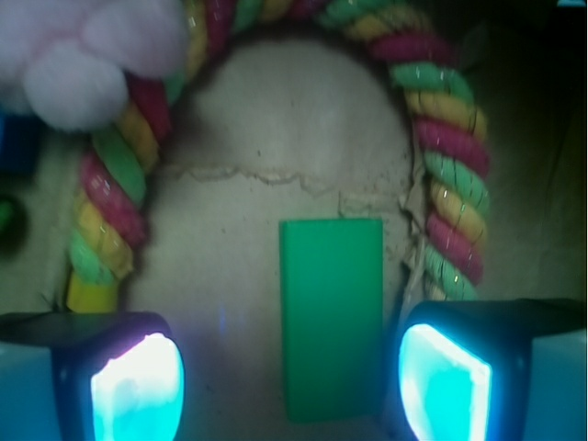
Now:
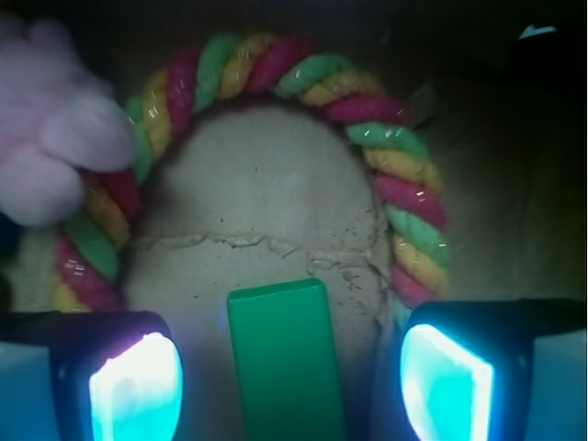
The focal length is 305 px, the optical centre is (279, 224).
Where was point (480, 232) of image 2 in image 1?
[510, 187]
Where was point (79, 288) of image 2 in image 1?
[105, 207]
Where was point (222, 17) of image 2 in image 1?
out of view
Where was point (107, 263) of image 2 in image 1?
[136, 187]
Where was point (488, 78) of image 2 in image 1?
[530, 34]
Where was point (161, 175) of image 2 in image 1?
[192, 101]
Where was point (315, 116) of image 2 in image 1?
[357, 52]
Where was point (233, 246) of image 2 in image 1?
[265, 182]
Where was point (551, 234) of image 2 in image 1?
[576, 195]
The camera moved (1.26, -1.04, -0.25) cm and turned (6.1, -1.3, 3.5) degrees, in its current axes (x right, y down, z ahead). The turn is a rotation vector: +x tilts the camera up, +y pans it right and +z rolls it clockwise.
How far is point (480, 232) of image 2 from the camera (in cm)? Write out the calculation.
Match in image 1: (510, 187)
Lens distortion: too large to triangulate
Estimated depth ≈ 10.6 cm
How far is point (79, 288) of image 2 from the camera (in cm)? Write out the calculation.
Match in image 1: (105, 207)
Lens distortion: too large to triangulate
Estimated depth ≈ 8.4 cm
